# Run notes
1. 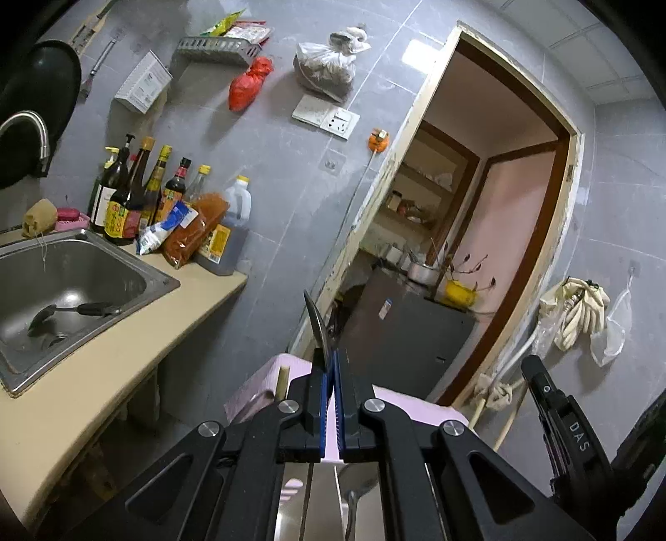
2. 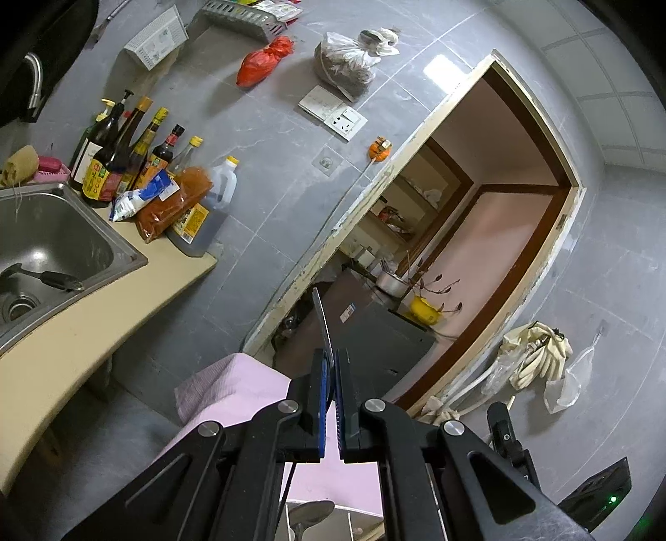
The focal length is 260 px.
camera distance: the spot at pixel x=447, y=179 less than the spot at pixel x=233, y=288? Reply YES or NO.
NO
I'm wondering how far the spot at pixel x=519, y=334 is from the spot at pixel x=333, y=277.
145.4 cm
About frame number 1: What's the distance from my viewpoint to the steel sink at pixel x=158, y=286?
41.5 cm
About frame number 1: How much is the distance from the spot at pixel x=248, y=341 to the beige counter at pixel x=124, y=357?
53.8 cm
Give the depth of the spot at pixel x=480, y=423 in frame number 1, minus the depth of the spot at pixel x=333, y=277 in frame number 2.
-115.9 cm
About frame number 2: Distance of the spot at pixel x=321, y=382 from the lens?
9.8 cm
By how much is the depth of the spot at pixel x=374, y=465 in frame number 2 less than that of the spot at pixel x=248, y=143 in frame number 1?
23.3 cm
